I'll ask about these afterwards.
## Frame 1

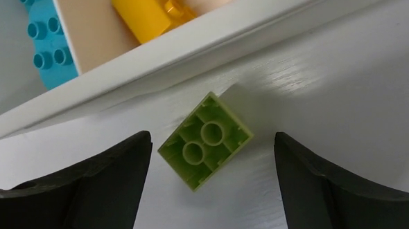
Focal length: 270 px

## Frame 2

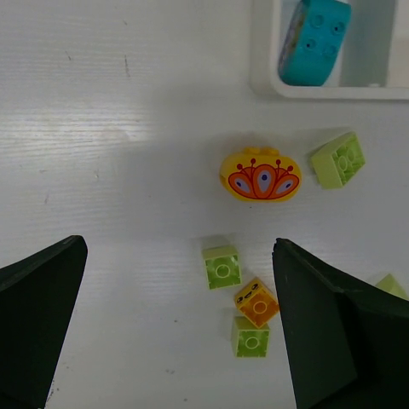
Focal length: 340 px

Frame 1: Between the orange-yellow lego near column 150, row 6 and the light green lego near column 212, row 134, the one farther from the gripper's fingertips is the orange-yellow lego.
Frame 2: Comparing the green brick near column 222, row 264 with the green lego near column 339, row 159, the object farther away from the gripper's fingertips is the green lego.
